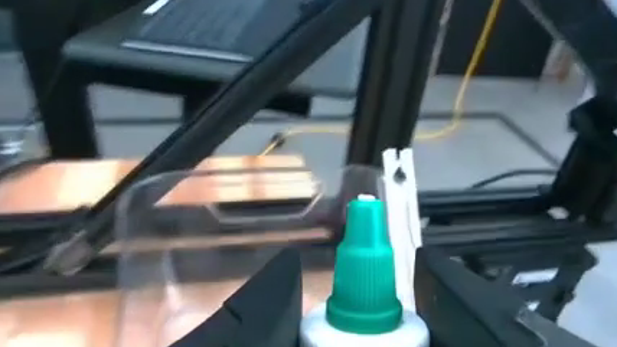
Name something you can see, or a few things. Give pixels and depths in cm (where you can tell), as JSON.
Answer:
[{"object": "clear plastic tray", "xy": [212, 206]}, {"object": "green nozzle", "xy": [365, 268], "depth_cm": 8.4}]

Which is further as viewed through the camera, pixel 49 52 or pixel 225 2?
pixel 225 2

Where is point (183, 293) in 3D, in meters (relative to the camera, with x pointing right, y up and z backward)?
(-0.087, -0.084, -0.325)

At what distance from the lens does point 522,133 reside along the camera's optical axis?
8.372ft

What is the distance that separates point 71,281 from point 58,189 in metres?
0.134

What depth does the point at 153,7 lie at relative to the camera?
2.047ft

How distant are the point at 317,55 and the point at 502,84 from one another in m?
3.258

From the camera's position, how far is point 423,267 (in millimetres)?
94

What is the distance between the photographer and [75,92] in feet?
1.945

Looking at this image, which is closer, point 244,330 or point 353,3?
point 244,330

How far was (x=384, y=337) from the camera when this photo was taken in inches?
3.23

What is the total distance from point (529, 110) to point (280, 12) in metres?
2.581

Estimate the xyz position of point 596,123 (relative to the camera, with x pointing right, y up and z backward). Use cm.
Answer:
(25.3, 4.4, -40.4)

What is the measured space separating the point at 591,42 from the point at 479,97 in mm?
2745

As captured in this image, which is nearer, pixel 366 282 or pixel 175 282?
pixel 366 282

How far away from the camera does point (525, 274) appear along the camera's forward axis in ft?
1.342

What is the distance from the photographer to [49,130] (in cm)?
62.5

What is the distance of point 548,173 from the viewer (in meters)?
0.485
